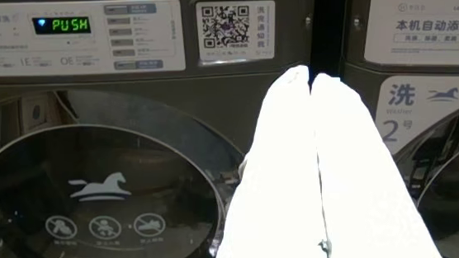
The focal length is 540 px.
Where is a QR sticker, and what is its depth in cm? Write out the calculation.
Pixel: (236, 22)
Edges: (198, 33), (274, 30)
Apparent span = sqrt((274 - 198)^2 + (33 - 30)^2) = 76 px
Actual span ≈ 9.9 cm
Distance = focal length * actual span / apparent span = 540 * 9.9 / 76 = 70.3 cm
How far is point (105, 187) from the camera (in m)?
0.887
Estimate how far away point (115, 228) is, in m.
0.944
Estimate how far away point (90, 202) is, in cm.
90.6
